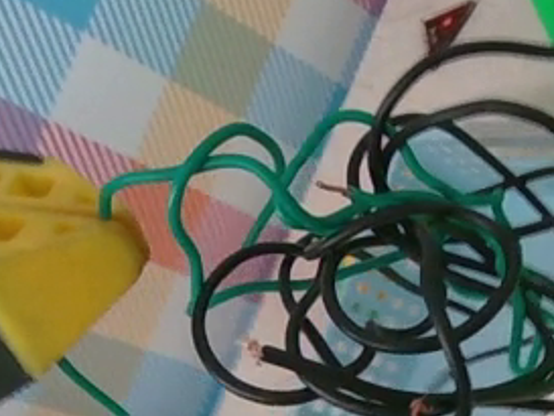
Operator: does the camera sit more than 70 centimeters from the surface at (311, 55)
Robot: Yes.
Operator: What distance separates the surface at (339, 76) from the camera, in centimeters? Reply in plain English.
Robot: The camera is separated from the surface at (339, 76) by 91.5 centimeters.
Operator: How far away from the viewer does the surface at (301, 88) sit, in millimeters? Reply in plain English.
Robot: The distance between the lens and the surface at (301, 88) is 895 millimeters.
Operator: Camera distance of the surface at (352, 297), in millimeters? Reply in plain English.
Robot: The range from the camera to the surface at (352, 297) is 560 millimeters.
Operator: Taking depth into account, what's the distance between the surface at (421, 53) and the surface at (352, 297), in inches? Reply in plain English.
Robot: The Euclidean distance from the surface at (421, 53) to the surface at (352, 297) measures 11.8 inches.
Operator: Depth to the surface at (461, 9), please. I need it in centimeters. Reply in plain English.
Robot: The surface at (461, 9) is at a depth of 72.7 centimeters.
